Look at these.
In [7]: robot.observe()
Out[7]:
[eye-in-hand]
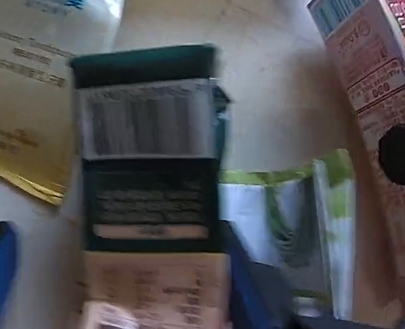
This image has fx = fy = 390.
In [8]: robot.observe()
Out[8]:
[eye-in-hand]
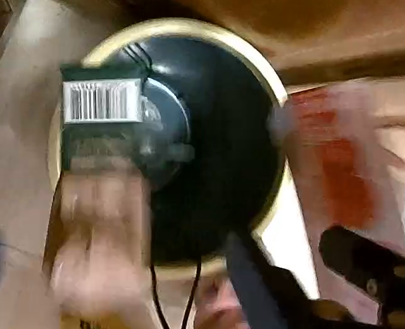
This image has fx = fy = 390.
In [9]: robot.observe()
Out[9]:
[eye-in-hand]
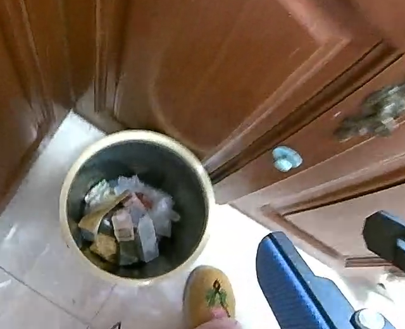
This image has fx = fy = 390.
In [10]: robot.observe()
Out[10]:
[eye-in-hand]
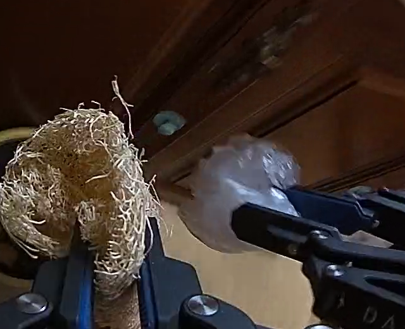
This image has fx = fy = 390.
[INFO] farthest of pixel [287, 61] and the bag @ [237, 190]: pixel [287, 61]
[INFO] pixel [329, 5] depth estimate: 264mm
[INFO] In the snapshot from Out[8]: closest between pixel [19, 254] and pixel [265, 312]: pixel [265, 312]
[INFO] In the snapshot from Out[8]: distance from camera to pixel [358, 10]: 214mm
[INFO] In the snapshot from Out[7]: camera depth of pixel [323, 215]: 126mm
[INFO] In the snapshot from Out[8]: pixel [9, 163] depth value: 473mm
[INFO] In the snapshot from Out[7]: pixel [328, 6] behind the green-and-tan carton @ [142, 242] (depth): 38mm
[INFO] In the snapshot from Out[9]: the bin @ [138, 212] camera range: 703mm
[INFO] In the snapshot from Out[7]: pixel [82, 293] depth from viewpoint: 123mm
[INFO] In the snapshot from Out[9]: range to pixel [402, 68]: 250mm
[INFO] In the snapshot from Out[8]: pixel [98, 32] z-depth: 489mm
